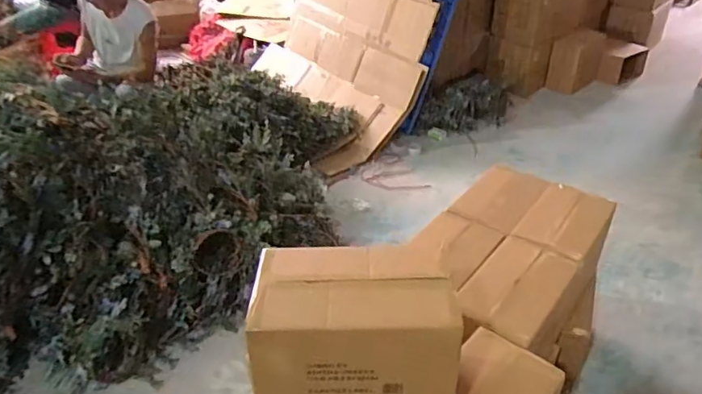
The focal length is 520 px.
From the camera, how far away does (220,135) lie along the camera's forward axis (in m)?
2.327

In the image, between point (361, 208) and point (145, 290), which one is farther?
point (361, 208)

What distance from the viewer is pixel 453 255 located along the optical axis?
1.508 m

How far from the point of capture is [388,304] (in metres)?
0.908

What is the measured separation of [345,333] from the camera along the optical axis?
887 millimetres

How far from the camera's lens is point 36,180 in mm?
1821

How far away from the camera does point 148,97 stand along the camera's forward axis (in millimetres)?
2084

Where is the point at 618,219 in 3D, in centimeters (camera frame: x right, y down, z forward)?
(139.7, 11.8, 263.2)

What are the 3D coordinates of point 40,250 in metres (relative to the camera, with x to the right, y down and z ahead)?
(-1.091, 0.190, 1.904)

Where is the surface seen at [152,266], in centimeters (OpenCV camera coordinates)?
(-72.0, 25.3, 194.9)

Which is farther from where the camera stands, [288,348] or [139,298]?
[139,298]

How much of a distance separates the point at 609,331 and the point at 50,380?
2.093 metres

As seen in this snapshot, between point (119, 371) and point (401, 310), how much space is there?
138.4 centimetres

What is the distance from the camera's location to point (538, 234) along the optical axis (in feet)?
5.148

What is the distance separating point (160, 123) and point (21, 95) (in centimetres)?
48.0

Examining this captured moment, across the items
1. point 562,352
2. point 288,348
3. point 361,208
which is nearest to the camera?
point 288,348

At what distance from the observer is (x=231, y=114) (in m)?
2.786

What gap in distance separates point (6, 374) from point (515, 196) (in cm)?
181.6

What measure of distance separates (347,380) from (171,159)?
4.915 ft

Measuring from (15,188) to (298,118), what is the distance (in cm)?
142.3

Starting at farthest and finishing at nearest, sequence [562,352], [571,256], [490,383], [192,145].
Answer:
[192,145]
[562,352]
[571,256]
[490,383]

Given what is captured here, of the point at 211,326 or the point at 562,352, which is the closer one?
the point at 562,352

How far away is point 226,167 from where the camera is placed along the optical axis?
2.252 m
